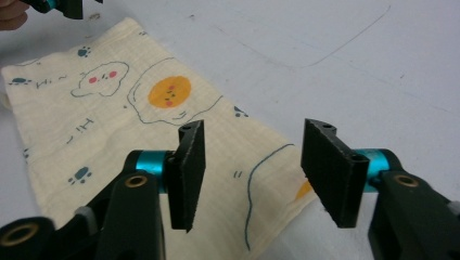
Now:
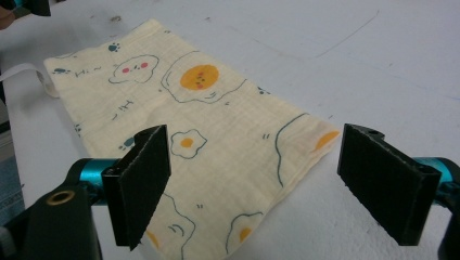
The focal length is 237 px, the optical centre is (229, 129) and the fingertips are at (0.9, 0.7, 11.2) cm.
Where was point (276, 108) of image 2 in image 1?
[253, 136]
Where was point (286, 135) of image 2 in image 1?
[262, 175]
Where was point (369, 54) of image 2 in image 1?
[375, 63]
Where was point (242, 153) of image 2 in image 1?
[207, 195]
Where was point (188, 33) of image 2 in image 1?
[168, 33]
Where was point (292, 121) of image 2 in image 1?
[272, 155]
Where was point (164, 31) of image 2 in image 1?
[139, 33]
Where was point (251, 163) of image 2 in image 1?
[215, 210]
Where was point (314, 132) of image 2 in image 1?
[296, 172]
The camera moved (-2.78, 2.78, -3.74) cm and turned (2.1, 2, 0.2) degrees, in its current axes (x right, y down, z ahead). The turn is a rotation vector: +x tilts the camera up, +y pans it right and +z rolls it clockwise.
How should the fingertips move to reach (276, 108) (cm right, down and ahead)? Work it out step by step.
Same point in image 1: (253, 136)
Lens distortion: small
Corrected for the turn = (253, 136) rotated by (-2.1, -2, -0.2) degrees = (245, 145)
Parallax in y = 145 − 108 = 37 px
Pixels from centre = 145 − 129 = 16 px
Depth = (focal length × move down − pixels from centre × move ahead) / parallax = (237 × 2.78 − 16 × (-3.74)) / 37 = (658.86 − (-59.84)) / 37 = 718.7 / 37 = 19.4 cm
Right of the camera = (x − centre x) × depth / focal length = (276 − 229) × 19.4 / 237 = 3.8 cm
Down from the camera = (y − centre y) × depth / focal length = (108 − 129) × 19.4 / 237 = -1.7 cm
Offset = (right, down, depth) − fingertips = (3.8, -1.7, 19.4) − (0.9, 0.7, 11.2) = (2.9, -2.4, 8.2) cm
Is that point where the fingertips would close? no
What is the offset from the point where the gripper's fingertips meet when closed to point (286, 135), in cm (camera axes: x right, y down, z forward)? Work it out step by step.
Same point in image 1: (262, 175)
Lens distortion: small
Corrected for the turn = (262, 175) rotated by (-2.1, -2, -0.2) degrees = (254, 184)
Parallax in y = 184 − 135 = 49 px
Pixels from centre = 184 − 129 = 55 px
Depth = (focal length × move down − pixels from centre × move ahead) / parallax = (237 × 2.78 − 55 × (-3.74)) / 49 = (658.86 − (-205.7)) / 49 = 864.56 / 49 = 17.6 cm
Right of the camera = (x − centre x) × depth / focal length = (286 − 229) × 17.6 / 237 = 4.2 cm
Down from the camera = (y − centre y) × depth / focal length = (135 − 129) × 17.6 / 237 = 0.4 cm
Offset = (right, down, depth) − fingertips = (4.2, 0.4, 17.6) − (0.9, 0.7, 11.2) = (3.3, -0.3, 6.4) cm
Is that point where the fingertips would close? no
